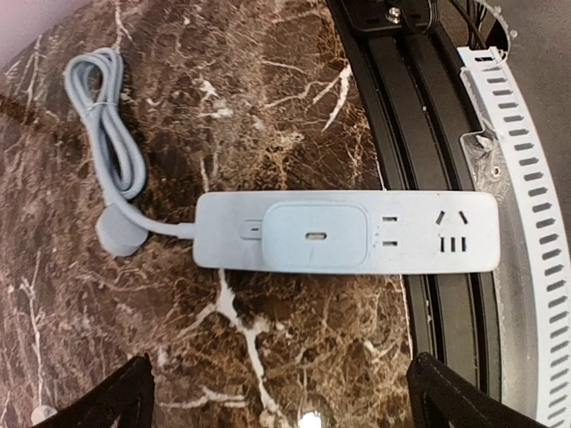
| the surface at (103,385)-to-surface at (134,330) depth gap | 5.3 inches |
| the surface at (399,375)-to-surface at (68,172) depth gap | 3.3 inches |
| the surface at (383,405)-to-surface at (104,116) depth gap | 2.1 inches |
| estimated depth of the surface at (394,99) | 7.5 inches |
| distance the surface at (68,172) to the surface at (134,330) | 6.4 inches |
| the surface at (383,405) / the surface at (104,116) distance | 11.4 inches |
